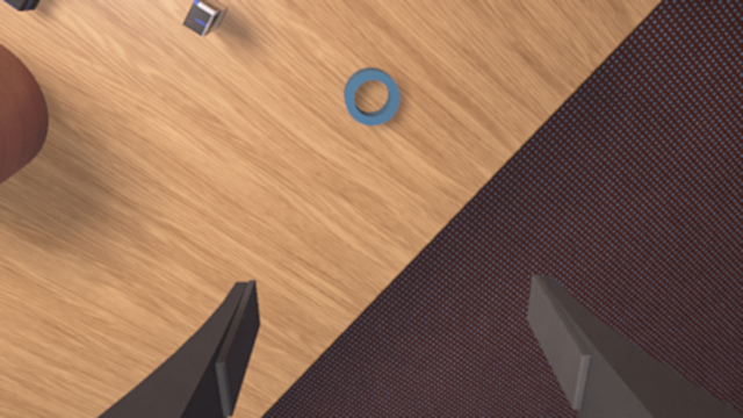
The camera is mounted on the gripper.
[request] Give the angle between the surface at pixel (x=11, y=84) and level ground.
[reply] Roughly 88 deg
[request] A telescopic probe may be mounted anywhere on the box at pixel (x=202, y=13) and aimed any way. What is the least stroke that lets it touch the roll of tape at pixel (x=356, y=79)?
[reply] Roughly 11.4 cm
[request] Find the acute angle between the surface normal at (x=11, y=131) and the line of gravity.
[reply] Roughly 88 deg
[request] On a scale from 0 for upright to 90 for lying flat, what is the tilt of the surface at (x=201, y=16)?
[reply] Roughly 90 deg
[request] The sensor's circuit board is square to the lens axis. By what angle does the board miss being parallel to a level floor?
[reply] Roughly 25 deg
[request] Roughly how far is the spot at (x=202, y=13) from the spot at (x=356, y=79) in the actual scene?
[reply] Roughly 13.3 cm
